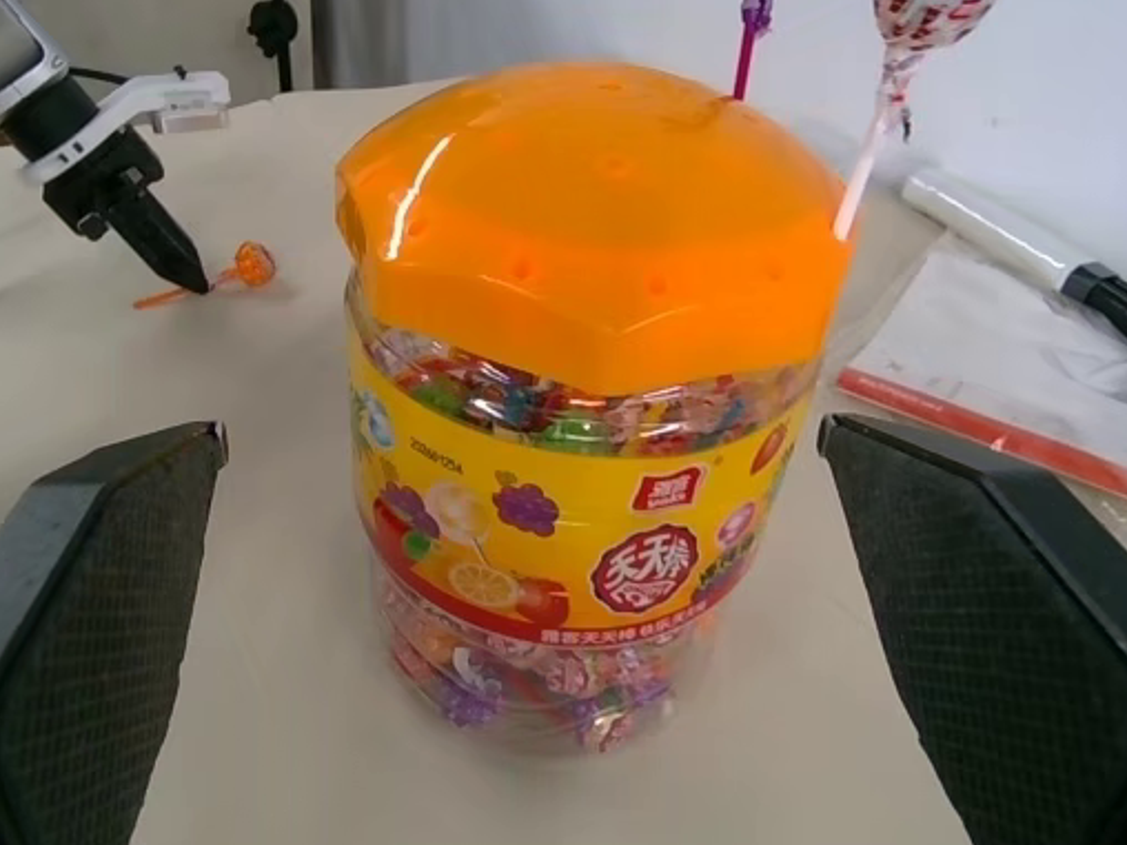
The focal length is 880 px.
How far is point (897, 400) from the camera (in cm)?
47.1
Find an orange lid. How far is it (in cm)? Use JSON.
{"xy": [602, 227], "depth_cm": 19.7}
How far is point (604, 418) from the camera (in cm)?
20.9
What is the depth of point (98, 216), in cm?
47.1
